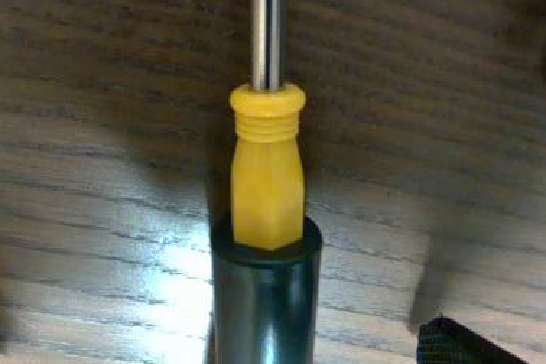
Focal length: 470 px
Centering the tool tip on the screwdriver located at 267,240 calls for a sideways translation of 1.1 centimetres to the right.
